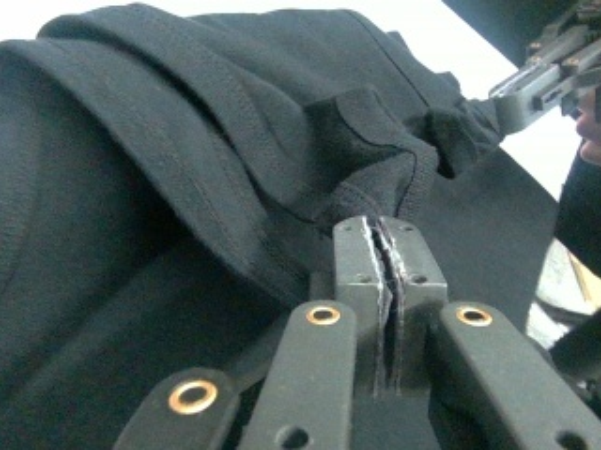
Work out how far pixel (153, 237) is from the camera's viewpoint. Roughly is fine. 15 cm
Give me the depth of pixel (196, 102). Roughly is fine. 14 cm
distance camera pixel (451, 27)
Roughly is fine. 46 cm
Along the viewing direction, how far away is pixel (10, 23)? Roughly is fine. 19 cm
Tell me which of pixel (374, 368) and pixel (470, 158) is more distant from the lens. pixel (470, 158)
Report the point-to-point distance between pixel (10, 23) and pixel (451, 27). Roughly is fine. 43 cm
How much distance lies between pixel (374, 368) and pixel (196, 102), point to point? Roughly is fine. 10 cm
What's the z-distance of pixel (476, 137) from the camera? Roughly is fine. 21 cm
